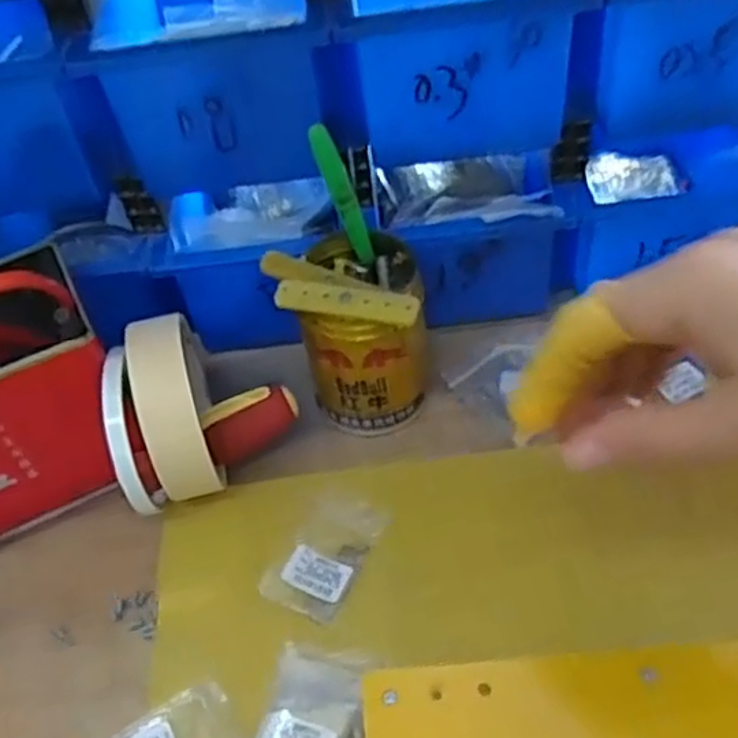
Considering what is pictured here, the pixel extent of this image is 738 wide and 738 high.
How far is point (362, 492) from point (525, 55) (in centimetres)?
21.5

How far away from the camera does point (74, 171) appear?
413 mm

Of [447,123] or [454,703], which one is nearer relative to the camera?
[454,703]

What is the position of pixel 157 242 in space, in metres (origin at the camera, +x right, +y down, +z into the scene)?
(-0.112, -0.066, 0.448)

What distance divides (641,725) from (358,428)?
216mm

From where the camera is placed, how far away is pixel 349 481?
0.417 meters

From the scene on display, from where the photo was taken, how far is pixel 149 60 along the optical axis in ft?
1.221

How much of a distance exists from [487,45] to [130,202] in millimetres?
197

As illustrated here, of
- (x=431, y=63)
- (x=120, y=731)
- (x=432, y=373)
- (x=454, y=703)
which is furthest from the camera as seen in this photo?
(x=432, y=373)

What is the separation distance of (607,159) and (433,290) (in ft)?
0.599

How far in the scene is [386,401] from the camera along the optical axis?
42.6cm

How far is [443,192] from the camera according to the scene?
48.9cm

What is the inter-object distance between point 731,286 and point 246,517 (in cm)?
26.4

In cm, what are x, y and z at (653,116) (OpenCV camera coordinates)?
(13.4, -11.7, 39.8)

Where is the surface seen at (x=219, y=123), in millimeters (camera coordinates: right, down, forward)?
(-69, -113, 394)

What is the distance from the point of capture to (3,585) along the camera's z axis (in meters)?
0.403

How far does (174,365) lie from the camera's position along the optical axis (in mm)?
375

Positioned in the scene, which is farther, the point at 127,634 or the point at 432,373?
the point at 432,373

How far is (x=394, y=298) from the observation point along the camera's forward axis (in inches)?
14.81

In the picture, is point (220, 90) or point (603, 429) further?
point (220, 90)

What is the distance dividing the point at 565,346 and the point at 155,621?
23.8 centimetres

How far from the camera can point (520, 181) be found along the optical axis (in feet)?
1.649

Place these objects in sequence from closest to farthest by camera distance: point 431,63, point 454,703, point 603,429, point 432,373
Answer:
point 603,429 → point 454,703 → point 431,63 → point 432,373
